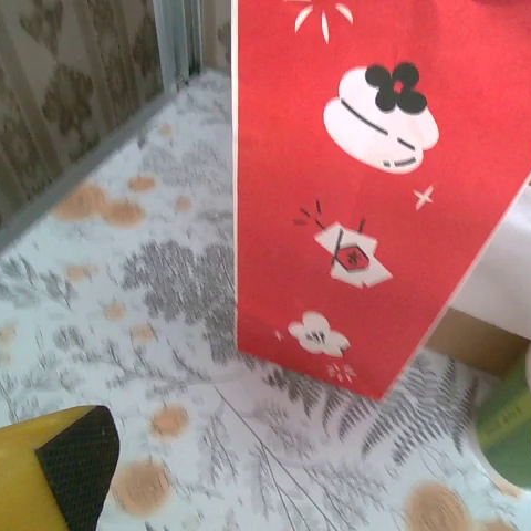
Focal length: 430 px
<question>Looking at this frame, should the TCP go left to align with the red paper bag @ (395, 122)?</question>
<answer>No</answer>
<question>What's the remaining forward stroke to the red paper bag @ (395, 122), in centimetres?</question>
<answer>~8.6 centimetres</answer>
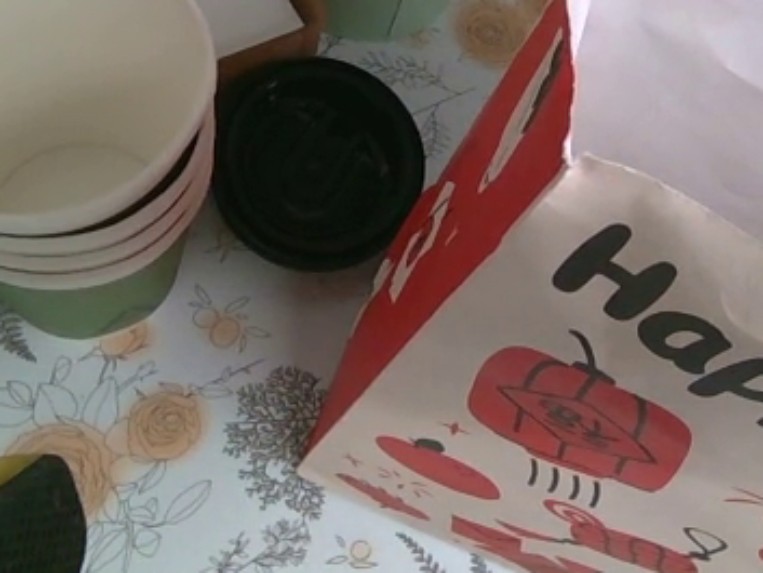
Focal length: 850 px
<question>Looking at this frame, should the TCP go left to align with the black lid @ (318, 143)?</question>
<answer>Yes</answer>
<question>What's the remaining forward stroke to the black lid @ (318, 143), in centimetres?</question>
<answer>~27.3 centimetres</answer>
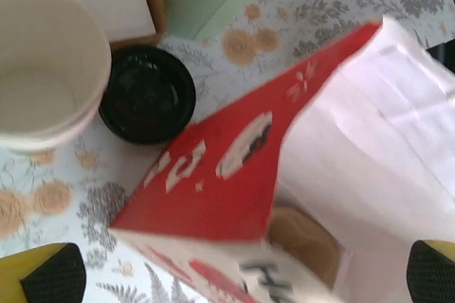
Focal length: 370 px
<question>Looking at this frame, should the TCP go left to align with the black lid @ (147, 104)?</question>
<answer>Yes</answer>
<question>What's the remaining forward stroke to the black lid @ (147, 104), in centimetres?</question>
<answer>~25.6 centimetres</answer>
